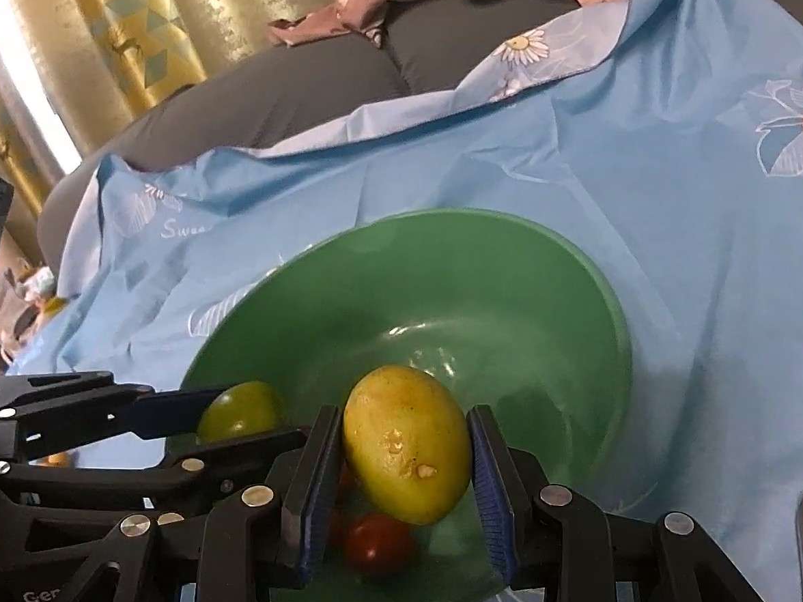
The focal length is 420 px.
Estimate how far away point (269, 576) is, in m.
0.063
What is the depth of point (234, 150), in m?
0.509
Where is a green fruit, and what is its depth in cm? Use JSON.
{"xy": [250, 408], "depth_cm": 14.6}
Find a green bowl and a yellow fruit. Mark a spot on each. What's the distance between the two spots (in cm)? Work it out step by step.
Green bowl: pixel (482, 300), depth ≈ 23.3 cm
Yellow fruit: pixel (406, 436), depth ≈ 9.8 cm
Gap in the image plane ≈ 5.5 cm
Depth gap = 23.3 - 9.8 = 13.5 cm
Distance = √(gap in the image plane² + depth gap²) = √(5.5² + 13.5²) = 14.6 cm
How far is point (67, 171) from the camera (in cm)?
85.3
